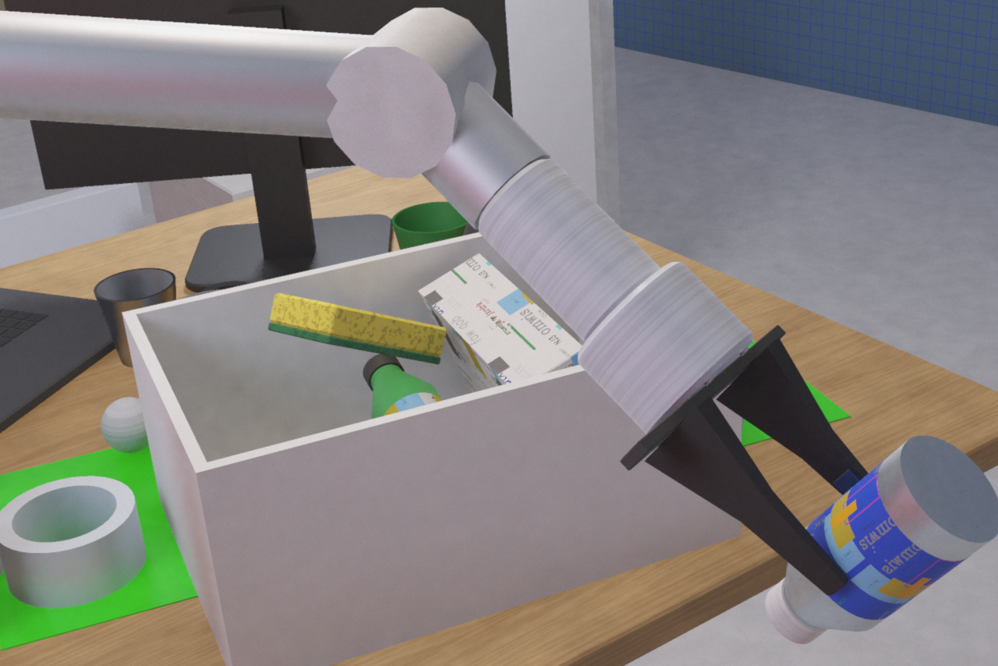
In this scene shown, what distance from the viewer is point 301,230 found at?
1571 mm

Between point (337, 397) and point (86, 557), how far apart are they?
0.243 metres

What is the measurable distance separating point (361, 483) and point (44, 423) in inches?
19.60

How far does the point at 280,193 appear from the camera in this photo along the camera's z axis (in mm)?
1551

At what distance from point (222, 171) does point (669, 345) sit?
1.020m

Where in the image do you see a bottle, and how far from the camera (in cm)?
(890, 540), 60.3 cm

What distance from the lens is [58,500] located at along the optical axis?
1112mm

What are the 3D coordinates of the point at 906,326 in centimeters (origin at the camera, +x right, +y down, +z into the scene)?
(94.0, -1.5, 335.9)

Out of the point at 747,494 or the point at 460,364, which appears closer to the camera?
the point at 747,494

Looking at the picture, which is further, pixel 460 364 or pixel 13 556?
pixel 460 364

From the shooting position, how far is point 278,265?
1.569 meters

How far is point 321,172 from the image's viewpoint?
283.5 centimetres

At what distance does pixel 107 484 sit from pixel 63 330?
1.278ft

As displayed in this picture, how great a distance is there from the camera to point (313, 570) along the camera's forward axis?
938 mm

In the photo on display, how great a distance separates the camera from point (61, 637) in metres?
1.022

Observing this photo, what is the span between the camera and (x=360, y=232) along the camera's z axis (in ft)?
5.371

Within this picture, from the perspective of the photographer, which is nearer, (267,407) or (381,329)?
(381,329)

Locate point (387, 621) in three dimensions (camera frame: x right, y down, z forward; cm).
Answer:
(-7.5, 19.3, 97.7)
